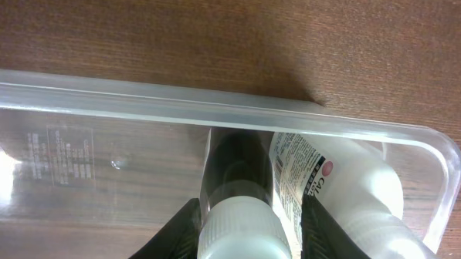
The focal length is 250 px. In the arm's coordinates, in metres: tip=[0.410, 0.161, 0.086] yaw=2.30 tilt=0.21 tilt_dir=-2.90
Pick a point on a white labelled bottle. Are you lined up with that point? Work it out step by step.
White labelled bottle: at (348, 184)
Spot straight below the gripper: (241, 211)
Error right in the picture: about 0.040 m
Error up in the picture: about 0.010 m
Picture right, in the arm's axes = (cos(yaw), sin(yaw)) = (cos(2.30), sin(2.30)) = (-0.666, 0.746)
Picture up, in the arm's axes = (-sin(yaw), cos(yaw)) = (-0.746, -0.666)
Move = error right * picture right + error up * picture up = 0.040 * (-0.666, 0.746) + 0.010 * (-0.746, -0.666) = (-0.034, 0.023) m
Target = tip + move = (0.410, 0.161) + (-0.034, 0.023) = (0.376, 0.184) m
Length of the move = sqrt((-0.034)^2 + 0.023^2) = 0.041 m
Lined up (within 0.02 m)? 0.041 >= 0.02, so no
